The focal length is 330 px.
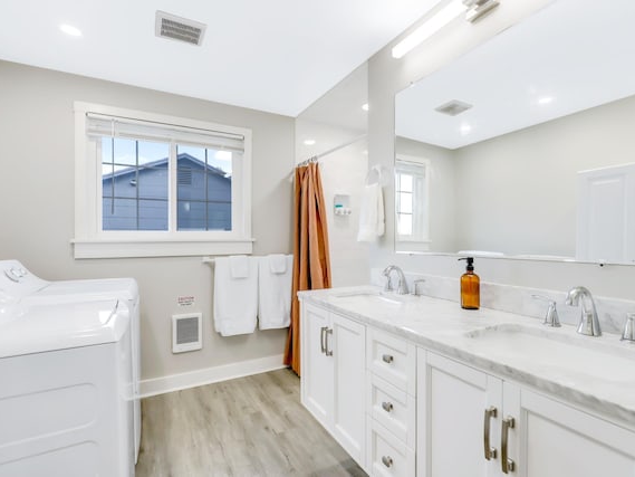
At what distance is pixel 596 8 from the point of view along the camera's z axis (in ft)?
3.51

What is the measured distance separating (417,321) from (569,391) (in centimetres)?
59

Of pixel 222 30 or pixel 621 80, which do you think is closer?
pixel 621 80

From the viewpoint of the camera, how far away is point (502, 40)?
4.46 ft

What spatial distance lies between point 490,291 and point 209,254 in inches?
87.2

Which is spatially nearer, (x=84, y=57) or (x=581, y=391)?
(x=581, y=391)

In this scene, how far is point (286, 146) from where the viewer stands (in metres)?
3.21

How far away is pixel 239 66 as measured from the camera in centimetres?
230

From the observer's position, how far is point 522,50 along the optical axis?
50.8 inches

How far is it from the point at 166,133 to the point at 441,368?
2678 mm

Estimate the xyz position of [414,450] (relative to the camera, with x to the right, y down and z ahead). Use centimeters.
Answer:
(33, 72, 111)

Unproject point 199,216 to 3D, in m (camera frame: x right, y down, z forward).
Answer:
(-1.02, -0.19, 2.96)

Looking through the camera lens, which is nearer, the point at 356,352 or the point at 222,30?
the point at 356,352

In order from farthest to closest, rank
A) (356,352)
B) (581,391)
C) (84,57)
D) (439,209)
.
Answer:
(84,57) → (439,209) → (356,352) → (581,391)

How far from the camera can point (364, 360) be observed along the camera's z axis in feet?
4.54

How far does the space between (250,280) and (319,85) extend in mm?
1704

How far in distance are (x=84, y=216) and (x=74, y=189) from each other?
0.64 feet

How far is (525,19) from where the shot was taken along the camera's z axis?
1.27m

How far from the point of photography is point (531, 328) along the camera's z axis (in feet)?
3.71

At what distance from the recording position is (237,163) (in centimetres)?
308

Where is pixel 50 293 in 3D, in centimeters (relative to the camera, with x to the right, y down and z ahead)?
(-142, 29, 186)

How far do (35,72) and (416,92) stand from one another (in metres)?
2.53

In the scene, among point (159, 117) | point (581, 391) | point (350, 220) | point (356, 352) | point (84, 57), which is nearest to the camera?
point (581, 391)
